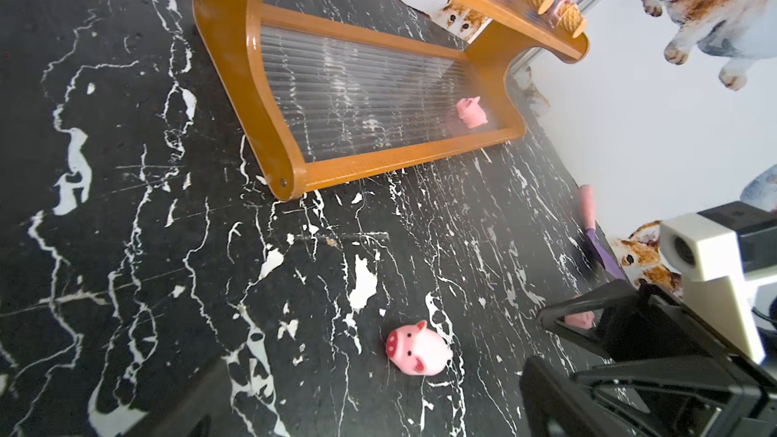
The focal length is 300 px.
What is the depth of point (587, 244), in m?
0.565
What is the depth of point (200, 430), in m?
0.076
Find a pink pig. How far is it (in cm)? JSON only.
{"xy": [419, 351], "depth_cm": 21.4}
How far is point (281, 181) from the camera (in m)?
0.216
